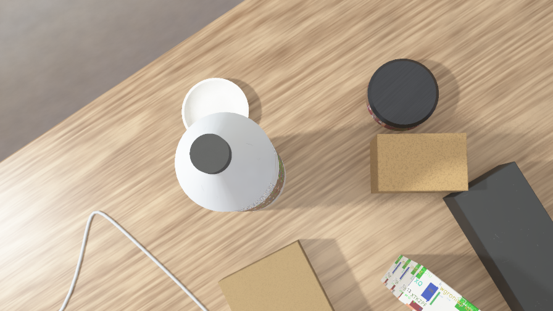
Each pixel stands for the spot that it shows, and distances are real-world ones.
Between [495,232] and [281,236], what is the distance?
25.1 centimetres

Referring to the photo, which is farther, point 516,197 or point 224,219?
point 224,219

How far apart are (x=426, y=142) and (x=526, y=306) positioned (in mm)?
213

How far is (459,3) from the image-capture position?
77.4 centimetres

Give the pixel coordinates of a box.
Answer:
[419,163]

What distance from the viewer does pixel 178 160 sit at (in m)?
0.530

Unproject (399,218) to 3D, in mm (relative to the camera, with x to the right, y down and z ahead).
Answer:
(151, 78, 754)

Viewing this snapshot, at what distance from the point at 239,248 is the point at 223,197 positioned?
0.263 meters

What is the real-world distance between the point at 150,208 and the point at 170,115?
12.2cm

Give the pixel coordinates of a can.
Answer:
(402,94)

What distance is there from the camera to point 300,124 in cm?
77.2

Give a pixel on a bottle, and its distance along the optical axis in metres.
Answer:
(229, 164), 0.475 metres

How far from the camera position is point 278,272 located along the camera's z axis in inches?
27.83

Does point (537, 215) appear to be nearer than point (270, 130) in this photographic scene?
Yes

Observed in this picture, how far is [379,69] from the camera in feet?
2.422

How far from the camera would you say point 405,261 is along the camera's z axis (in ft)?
2.257

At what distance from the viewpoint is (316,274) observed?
75.0cm

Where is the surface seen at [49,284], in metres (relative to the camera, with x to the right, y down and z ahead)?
(-0.287, 0.163, 0.773)

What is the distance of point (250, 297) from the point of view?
0.706 m
